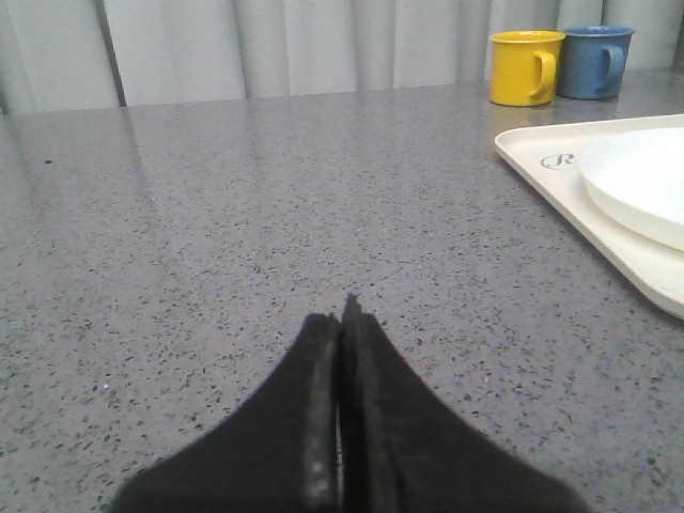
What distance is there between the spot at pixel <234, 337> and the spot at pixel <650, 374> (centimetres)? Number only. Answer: 17.2
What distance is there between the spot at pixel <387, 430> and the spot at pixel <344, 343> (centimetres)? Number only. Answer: 4.1
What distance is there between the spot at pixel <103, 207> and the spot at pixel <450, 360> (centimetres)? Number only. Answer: 28.2
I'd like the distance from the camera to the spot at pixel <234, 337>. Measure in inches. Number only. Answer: 9.4
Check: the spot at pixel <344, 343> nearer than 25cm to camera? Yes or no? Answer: yes
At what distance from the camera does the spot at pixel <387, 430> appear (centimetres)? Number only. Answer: 7.2
